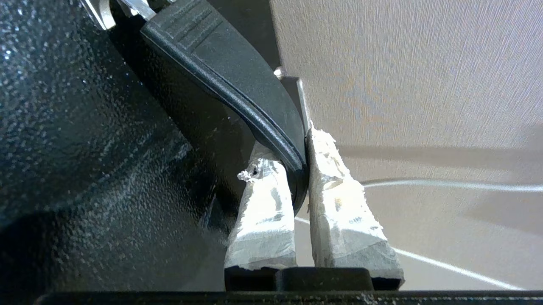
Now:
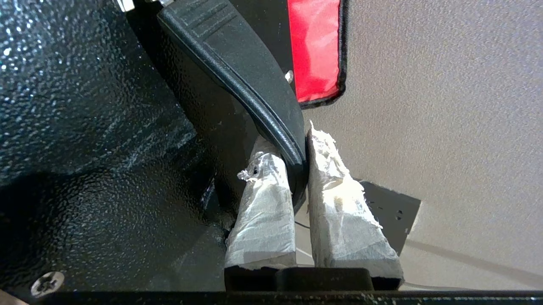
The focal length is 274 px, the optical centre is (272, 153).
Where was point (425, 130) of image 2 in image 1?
out of view
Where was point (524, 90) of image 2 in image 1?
out of view
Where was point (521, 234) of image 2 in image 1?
[406, 99]
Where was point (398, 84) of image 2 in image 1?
out of view
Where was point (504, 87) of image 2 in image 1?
out of view
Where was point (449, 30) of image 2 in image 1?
out of view
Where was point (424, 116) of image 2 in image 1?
out of view
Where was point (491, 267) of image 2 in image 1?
[392, 158]
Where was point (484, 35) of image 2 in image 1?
out of view
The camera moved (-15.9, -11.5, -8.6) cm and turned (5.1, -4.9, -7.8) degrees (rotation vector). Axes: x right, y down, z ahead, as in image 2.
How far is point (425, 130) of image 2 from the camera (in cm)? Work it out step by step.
Match in image 1: out of view, so can't triangulate
Estimated depth ≈ 32.0 cm
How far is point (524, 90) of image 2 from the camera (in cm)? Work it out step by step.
Match in image 1: out of view, so can't triangulate
Estimated depth ≈ 24.6 cm
